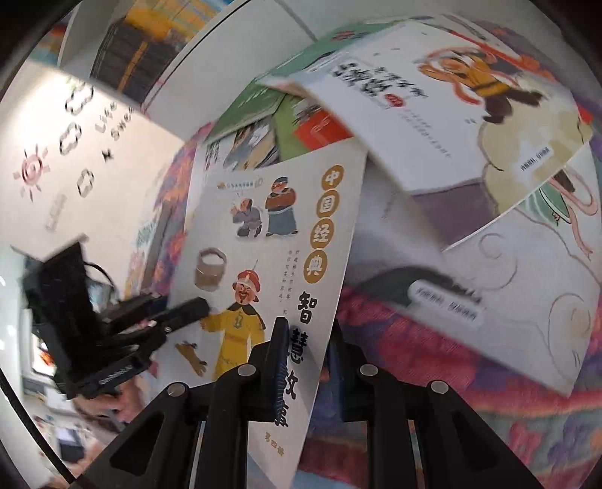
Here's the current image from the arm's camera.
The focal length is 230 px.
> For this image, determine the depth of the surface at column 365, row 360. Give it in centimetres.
8.7 centimetres
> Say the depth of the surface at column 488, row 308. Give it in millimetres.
81 millimetres
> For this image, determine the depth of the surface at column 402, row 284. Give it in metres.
0.107 metres
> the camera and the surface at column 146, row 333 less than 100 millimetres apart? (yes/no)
no
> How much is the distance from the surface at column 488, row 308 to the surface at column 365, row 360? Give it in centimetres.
6.3 centimetres
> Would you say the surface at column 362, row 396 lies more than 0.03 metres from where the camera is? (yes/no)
yes
